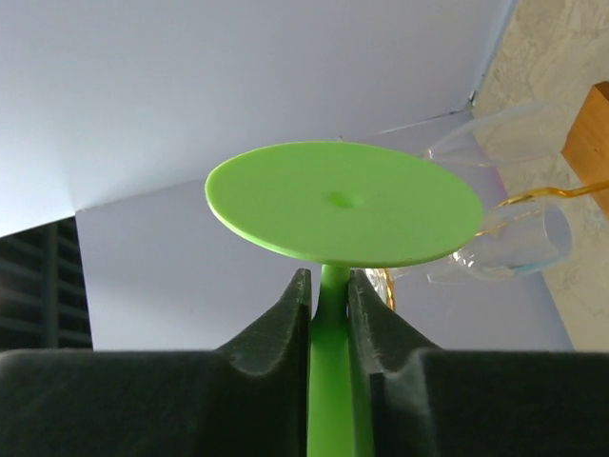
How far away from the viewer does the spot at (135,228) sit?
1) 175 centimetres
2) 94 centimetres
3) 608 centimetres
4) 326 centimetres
2) 94 centimetres
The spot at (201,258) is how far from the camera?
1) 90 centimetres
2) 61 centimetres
1) 90 centimetres
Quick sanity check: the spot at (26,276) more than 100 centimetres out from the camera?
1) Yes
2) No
1) Yes
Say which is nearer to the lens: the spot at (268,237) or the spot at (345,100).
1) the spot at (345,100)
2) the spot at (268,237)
2) the spot at (268,237)
